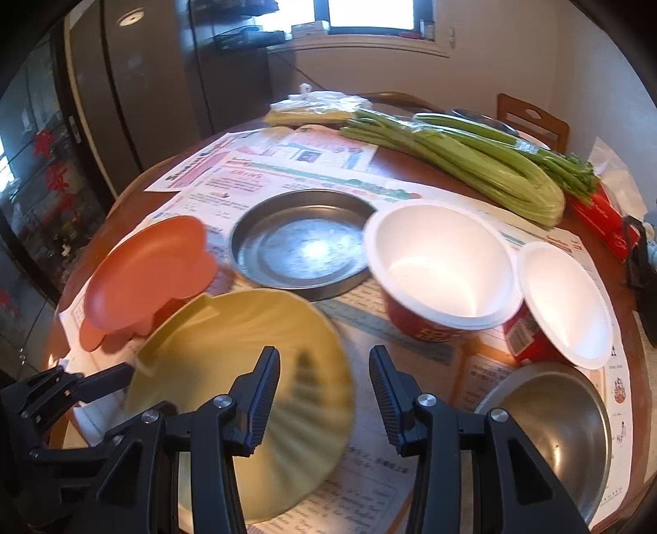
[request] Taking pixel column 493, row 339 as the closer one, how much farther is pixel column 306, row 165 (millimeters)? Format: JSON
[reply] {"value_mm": 176}
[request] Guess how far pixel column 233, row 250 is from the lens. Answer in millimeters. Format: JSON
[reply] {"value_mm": 205}
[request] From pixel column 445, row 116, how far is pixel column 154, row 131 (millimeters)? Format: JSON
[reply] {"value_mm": 1069}
